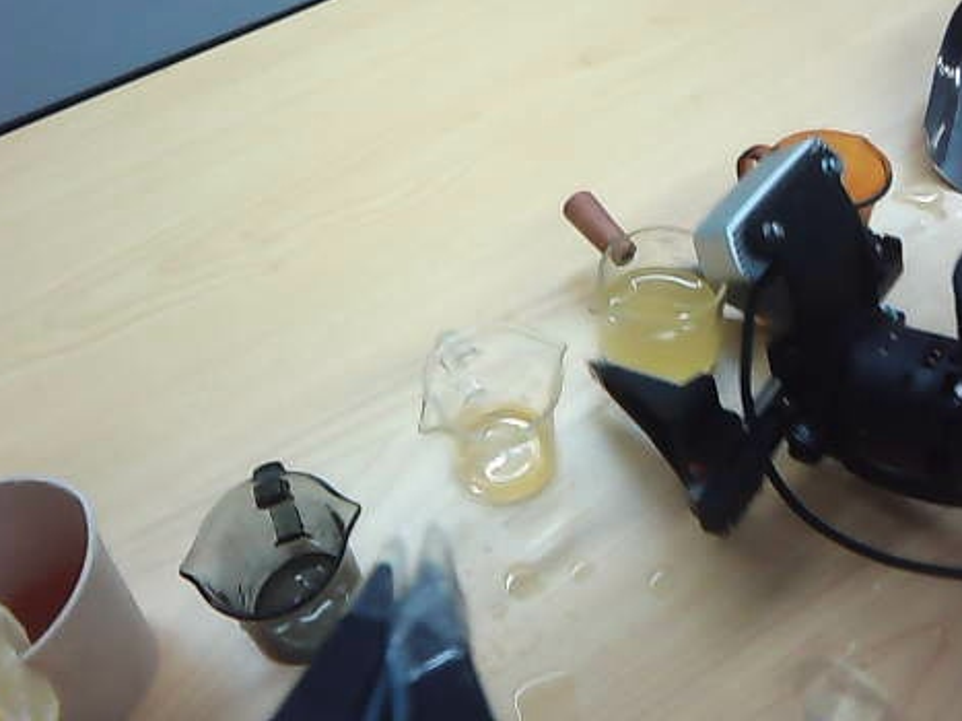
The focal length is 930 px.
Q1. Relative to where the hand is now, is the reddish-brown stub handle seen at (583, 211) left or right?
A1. Right.

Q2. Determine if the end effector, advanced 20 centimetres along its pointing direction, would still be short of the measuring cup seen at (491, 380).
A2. Yes.

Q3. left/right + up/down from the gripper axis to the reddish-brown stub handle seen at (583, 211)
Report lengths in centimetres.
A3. Right 5.3 centimetres, then down 14.7 centimetres.

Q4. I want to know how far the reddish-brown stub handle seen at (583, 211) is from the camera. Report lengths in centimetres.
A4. Approx. 48.5 centimetres.

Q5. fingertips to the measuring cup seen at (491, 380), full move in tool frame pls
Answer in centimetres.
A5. Right 0.5 centimetres, then down 21.6 centimetres, then forward 31.1 centimetres.

